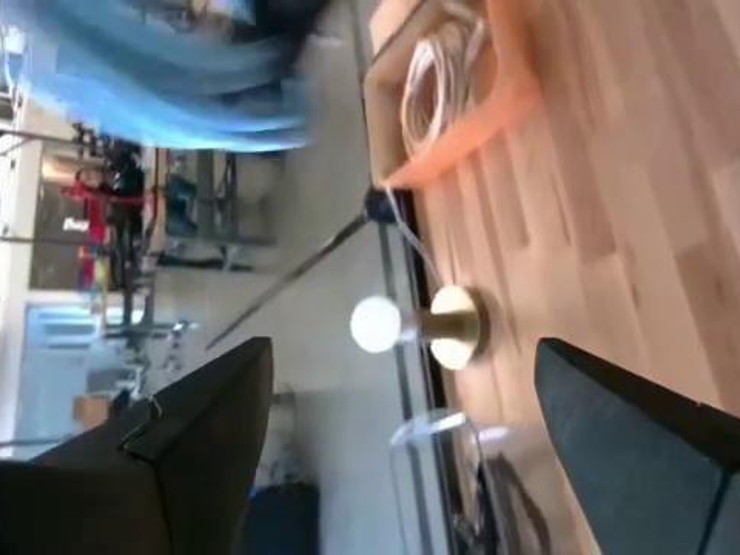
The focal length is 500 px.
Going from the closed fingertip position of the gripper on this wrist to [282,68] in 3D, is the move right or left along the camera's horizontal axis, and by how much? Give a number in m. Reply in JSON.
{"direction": "left", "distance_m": 0.039}

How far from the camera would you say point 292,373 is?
3.184m

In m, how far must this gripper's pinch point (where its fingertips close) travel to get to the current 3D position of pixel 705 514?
0.060

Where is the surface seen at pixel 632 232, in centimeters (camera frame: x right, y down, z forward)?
(23.1, -4.0, 44.4)

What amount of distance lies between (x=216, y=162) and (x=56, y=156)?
3.843 feet

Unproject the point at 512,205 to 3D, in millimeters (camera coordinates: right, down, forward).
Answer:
(160, -81, 566)

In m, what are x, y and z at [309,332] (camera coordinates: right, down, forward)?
(-0.371, 0.332, 3.024)

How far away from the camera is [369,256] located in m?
2.495

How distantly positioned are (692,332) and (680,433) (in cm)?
39.3

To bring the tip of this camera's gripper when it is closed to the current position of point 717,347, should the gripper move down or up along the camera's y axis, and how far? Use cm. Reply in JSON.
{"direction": "down", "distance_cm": 3.3}

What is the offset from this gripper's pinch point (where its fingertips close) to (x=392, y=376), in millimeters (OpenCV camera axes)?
(91, 428, 2142)

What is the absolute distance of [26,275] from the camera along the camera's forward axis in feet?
12.713

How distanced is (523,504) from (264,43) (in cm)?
45.1

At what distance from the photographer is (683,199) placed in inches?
16.02

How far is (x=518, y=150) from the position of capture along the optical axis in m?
0.565

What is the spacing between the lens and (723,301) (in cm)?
37.8

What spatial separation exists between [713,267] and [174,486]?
17.10 inches

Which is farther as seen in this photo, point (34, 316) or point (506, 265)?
point (34, 316)

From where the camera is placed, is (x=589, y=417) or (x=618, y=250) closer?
(x=589, y=417)

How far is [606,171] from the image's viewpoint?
1.536 ft

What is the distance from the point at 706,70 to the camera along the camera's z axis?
39.9cm

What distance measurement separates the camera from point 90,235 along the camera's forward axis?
3679mm

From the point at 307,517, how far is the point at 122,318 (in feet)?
7.882

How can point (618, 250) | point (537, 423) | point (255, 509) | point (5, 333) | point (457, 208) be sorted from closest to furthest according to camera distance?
point (618, 250) → point (537, 423) → point (457, 208) → point (255, 509) → point (5, 333)

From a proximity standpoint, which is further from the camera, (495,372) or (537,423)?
(495,372)

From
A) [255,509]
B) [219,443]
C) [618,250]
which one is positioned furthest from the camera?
[255,509]

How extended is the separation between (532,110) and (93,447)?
22.50 inches
